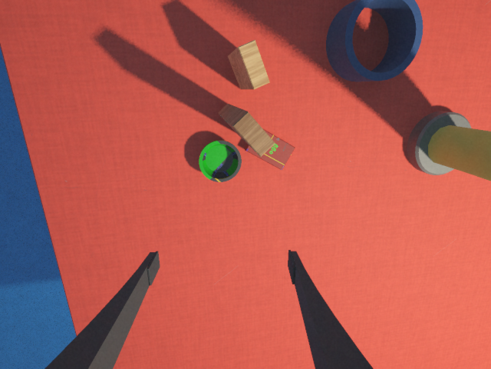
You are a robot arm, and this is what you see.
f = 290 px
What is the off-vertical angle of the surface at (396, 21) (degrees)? 0
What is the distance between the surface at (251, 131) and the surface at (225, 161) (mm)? 144
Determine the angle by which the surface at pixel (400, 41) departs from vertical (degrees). 0
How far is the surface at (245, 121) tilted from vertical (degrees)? 89
